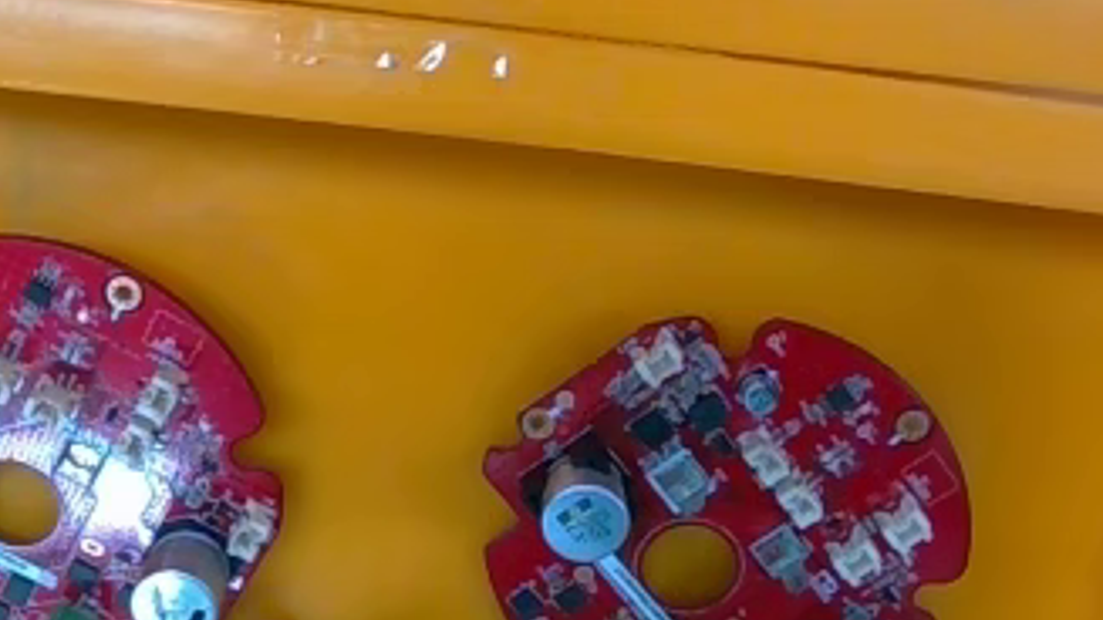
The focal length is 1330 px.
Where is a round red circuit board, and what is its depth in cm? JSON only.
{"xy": [824, 486], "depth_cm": 24.9}
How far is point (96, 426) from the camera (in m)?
0.242
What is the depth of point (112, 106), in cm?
23.8
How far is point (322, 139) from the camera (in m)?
0.241
